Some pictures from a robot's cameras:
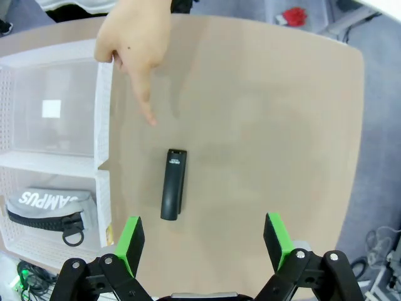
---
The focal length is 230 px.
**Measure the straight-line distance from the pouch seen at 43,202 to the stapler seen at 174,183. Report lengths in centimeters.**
Somewhere around 28 cm.

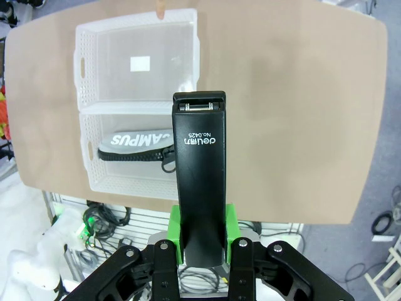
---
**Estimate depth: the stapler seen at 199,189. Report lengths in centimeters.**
12 cm, roughly.

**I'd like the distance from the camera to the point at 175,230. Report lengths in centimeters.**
Looks like 12 cm.

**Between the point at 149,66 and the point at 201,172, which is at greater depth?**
The point at 149,66, by depth.

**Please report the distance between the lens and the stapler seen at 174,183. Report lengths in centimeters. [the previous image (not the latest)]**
Around 36 cm.

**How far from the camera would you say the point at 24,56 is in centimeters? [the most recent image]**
Looks like 53 cm.

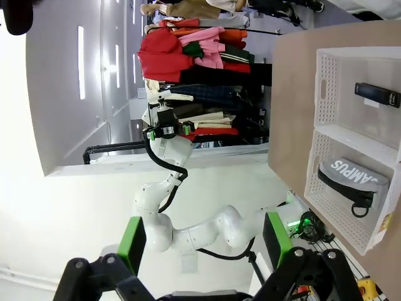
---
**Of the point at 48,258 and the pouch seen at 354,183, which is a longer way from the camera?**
That would be the point at 48,258.

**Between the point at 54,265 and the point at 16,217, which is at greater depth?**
The point at 54,265.

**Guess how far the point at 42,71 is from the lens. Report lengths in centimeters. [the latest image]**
Roughly 174 cm from the viewpoint.

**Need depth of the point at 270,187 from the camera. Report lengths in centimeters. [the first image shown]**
About 41 cm.

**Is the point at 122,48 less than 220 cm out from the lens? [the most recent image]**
No

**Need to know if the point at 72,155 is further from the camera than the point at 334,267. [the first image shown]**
Yes

